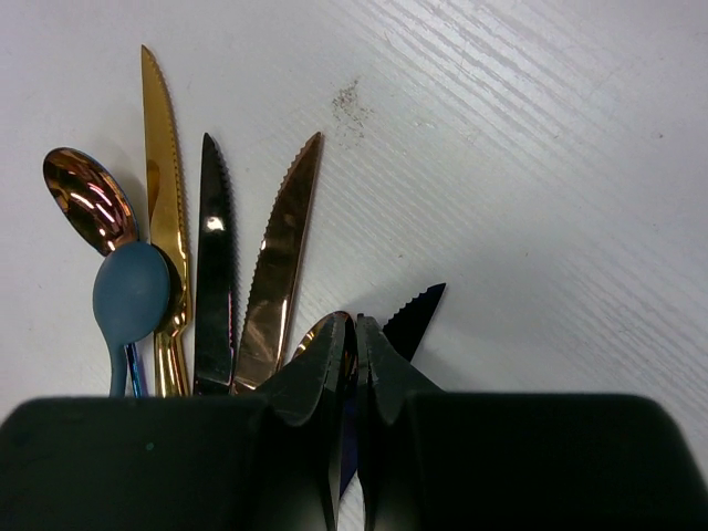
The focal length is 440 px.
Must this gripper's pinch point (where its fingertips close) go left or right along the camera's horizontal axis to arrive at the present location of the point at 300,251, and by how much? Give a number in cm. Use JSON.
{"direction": "left", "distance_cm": 1.9}

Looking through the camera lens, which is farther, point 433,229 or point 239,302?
point 239,302

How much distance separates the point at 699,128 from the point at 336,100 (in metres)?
0.11

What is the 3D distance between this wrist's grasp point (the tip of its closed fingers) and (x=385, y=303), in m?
0.02

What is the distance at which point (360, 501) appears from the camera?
0.561 ft

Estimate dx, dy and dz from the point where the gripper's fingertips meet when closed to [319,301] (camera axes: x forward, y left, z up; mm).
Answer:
(18, 12, 6)

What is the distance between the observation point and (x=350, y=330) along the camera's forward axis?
15.1cm

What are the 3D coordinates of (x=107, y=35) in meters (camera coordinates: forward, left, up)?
(0.189, 0.106, 0.100)

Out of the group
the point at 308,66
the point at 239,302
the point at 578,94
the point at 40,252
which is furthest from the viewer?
the point at 40,252

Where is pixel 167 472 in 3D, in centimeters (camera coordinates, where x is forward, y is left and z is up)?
(3.1, 1.3, -1.5)

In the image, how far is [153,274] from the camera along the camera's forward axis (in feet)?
0.60

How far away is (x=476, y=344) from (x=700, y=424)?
0.219 feet

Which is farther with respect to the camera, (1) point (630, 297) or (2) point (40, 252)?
(2) point (40, 252)

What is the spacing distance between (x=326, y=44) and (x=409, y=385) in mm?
124

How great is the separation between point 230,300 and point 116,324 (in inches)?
2.05

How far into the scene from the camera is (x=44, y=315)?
0.23 m

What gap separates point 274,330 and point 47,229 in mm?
138

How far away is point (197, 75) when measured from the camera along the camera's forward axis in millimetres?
174

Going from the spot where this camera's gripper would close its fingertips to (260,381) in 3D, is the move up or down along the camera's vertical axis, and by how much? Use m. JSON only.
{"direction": "down", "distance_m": 0.027}

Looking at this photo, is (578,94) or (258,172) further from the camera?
(258,172)

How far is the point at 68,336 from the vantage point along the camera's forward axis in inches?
8.69

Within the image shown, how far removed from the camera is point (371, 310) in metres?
0.16

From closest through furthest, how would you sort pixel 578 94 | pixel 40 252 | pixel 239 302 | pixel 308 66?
pixel 578 94
pixel 308 66
pixel 239 302
pixel 40 252

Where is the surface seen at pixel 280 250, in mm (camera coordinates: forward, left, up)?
(168, 27, 5)

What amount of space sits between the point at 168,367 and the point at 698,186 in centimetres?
20.2

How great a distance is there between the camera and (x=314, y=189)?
162 millimetres

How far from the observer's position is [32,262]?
224mm
